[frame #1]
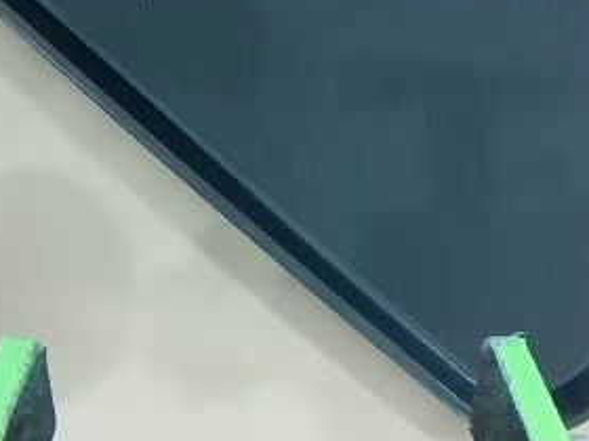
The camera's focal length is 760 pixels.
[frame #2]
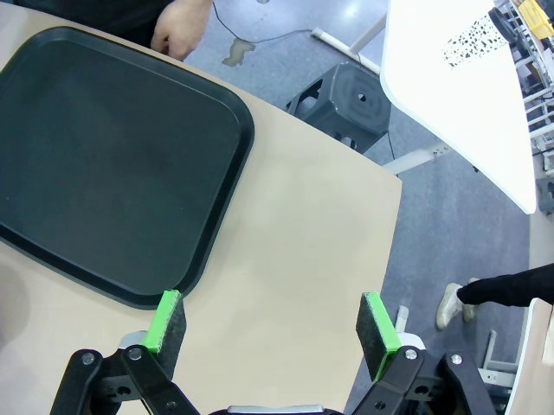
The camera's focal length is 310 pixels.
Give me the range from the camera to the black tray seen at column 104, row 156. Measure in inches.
around 11.8 inches
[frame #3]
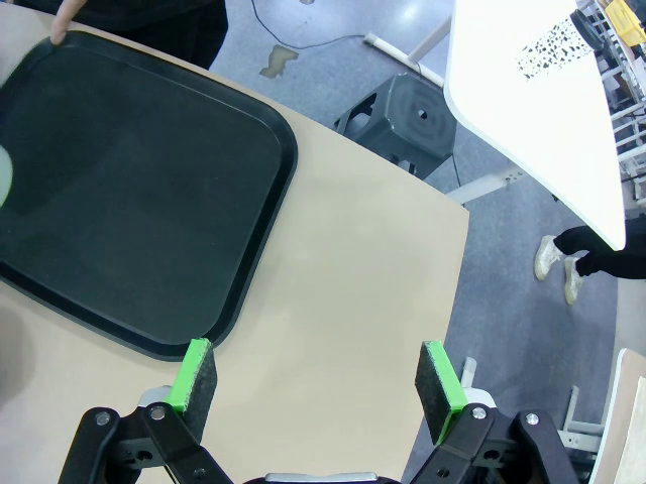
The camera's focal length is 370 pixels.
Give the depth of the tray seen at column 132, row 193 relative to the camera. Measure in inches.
around 12.0 inches
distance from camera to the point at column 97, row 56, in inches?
around 12.0 inches
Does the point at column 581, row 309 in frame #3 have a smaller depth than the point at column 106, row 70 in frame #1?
no
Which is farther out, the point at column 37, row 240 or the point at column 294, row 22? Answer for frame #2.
the point at column 294, row 22
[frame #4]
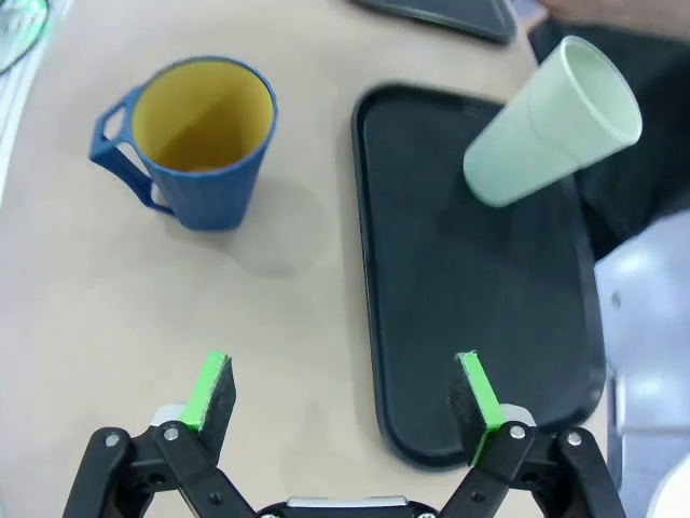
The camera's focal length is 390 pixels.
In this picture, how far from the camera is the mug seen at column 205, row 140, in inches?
around 10.0 inches
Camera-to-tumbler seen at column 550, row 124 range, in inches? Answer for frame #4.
around 9.2 inches
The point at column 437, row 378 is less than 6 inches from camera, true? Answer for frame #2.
yes
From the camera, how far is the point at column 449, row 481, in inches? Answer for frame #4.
around 11.5 inches
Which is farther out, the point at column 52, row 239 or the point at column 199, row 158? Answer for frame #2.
the point at column 199, row 158
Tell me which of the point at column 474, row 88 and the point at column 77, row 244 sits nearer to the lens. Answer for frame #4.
the point at column 77, row 244
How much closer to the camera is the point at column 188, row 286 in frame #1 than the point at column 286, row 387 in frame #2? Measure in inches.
3.1 inches
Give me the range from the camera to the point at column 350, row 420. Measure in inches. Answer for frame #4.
around 11.1 inches
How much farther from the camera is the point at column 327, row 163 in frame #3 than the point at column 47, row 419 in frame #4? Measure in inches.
6.6 inches
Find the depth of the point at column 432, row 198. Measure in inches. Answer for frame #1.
around 11.0 inches
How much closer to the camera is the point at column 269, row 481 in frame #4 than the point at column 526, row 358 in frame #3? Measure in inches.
53.2 inches
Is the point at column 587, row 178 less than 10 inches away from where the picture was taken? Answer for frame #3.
no
